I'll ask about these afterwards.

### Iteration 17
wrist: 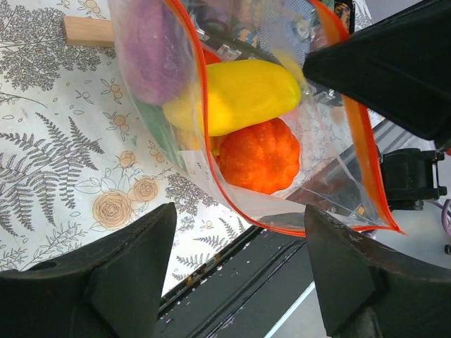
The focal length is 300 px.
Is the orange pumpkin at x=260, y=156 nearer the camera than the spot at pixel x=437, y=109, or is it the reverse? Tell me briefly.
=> It looks like the spot at pixel x=437, y=109 is nearer.

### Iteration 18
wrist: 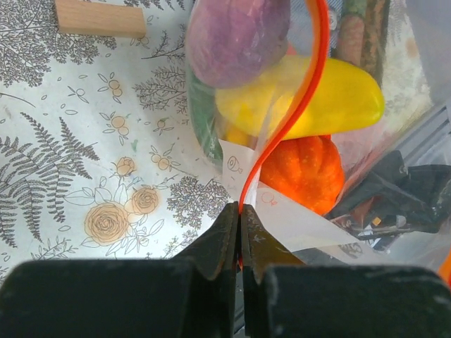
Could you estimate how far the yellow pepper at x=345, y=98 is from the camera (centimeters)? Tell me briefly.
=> It's roughly 19.7 cm from the lens.
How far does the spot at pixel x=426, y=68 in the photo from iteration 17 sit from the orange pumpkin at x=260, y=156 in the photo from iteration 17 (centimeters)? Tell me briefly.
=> 14.5 cm
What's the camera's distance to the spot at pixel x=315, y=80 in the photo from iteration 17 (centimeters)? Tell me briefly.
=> Estimated at 17.5 cm.
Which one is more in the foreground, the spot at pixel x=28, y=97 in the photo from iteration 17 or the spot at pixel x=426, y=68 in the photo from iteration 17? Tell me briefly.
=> The spot at pixel x=426, y=68 in the photo from iteration 17 is closer.
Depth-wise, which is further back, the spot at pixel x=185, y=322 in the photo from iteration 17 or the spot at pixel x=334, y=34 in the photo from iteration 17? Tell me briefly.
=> The spot at pixel x=185, y=322 in the photo from iteration 17 is further away.
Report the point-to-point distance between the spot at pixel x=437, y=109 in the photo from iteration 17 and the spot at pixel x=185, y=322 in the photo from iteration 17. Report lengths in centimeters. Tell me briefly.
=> 33.3 cm
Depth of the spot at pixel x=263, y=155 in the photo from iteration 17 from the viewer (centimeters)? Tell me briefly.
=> 26.4 cm from the camera.
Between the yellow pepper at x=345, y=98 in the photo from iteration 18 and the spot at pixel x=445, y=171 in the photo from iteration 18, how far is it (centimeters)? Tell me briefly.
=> Around 27.3 cm.
